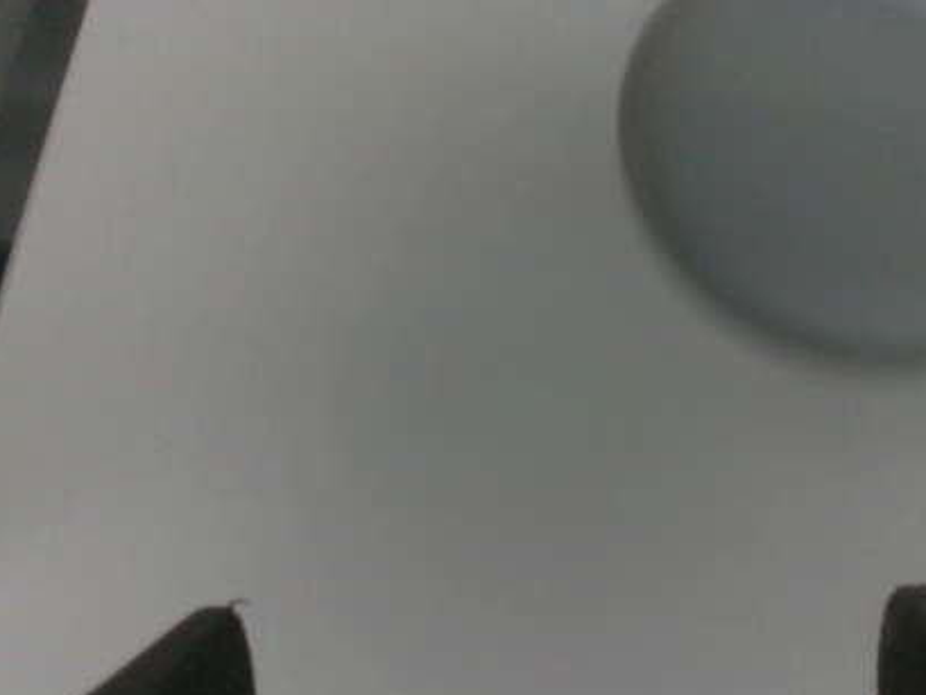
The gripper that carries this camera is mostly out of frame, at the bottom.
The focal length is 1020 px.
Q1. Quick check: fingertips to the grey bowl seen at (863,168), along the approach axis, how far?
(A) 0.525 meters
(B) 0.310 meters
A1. B

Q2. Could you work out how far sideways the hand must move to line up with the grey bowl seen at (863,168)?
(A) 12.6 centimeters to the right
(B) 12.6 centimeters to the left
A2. A

